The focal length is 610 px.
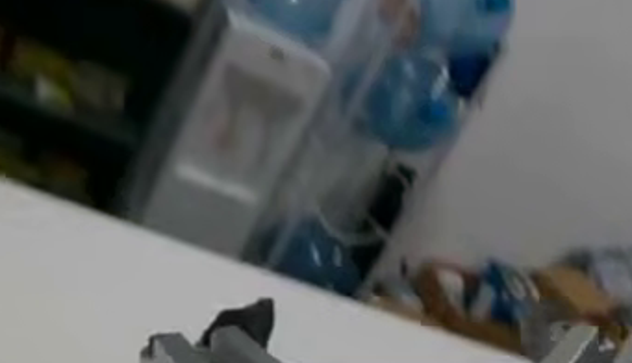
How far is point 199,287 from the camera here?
1.688ft

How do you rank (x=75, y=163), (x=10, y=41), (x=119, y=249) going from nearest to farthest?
(x=119, y=249)
(x=10, y=41)
(x=75, y=163)

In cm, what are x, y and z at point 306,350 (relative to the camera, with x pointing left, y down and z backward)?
(0.6, 14.0, -51.0)

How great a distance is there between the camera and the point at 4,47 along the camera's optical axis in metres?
1.579

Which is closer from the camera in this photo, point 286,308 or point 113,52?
point 286,308

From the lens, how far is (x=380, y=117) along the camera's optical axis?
167.9 cm

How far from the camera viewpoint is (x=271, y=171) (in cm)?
173.2

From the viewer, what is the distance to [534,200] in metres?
2.247

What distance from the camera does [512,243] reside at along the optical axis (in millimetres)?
2302

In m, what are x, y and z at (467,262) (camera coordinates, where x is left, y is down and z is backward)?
(-0.587, 0.309, -2.306)

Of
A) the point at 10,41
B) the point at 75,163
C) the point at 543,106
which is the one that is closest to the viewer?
the point at 10,41

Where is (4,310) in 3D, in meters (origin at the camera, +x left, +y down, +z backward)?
(0.191, 0.079, -0.393)

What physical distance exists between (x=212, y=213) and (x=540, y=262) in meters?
1.344

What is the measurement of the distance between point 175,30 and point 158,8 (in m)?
0.070

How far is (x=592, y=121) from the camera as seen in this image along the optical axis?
85.05 inches

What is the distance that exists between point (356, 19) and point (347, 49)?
3.78 inches

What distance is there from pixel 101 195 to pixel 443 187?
1142 millimetres

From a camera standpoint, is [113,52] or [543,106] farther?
[543,106]

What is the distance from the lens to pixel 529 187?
2.226m

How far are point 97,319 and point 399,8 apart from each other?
1.412m

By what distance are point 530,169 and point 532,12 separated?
57.3cm

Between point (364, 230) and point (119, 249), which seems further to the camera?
point (364, 230)

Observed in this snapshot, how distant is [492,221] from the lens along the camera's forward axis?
7.399 feet
